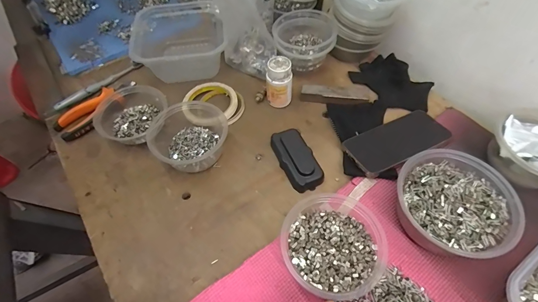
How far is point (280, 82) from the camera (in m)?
0.499
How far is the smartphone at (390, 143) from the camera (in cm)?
45.1
